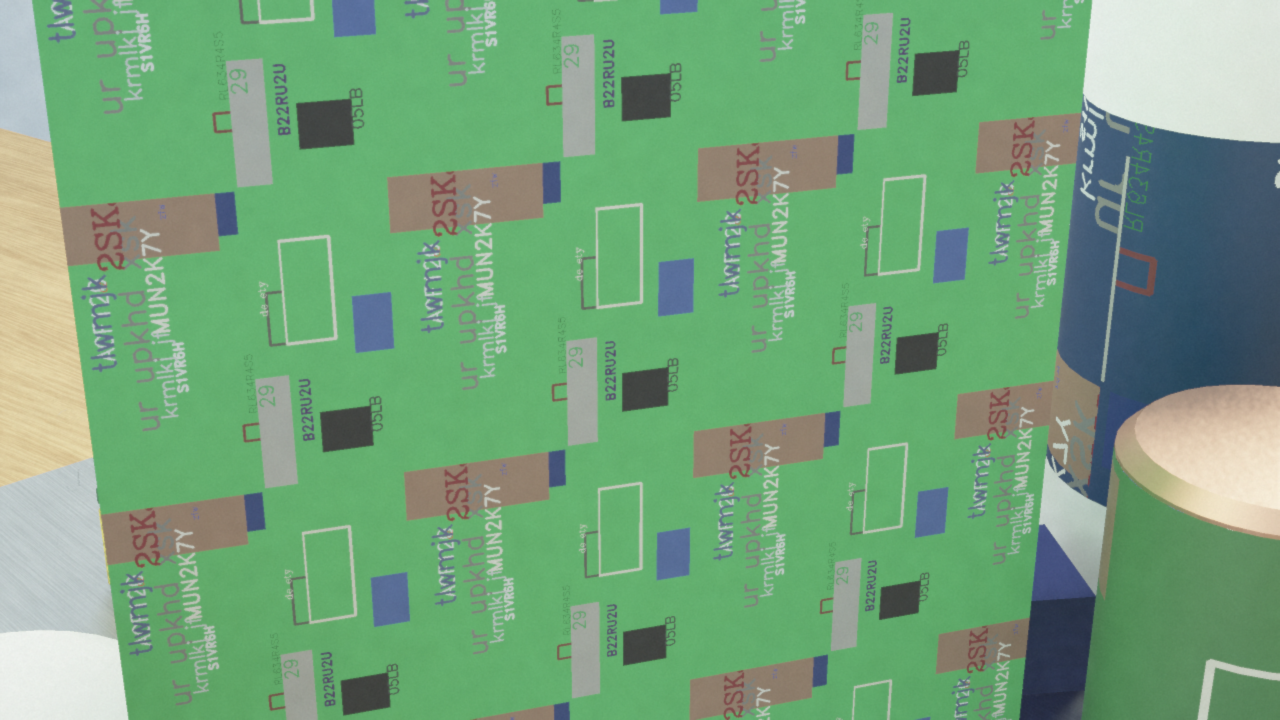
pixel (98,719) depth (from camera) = 19.1 inches
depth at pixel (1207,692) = 15.4 inches
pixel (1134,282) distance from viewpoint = 19.4 inches
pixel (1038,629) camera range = 19.5 inches
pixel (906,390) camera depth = 15.4 inches
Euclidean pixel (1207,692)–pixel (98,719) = 11.4 inches
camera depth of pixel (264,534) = 14.0 inches
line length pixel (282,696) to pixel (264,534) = 1.5 inches
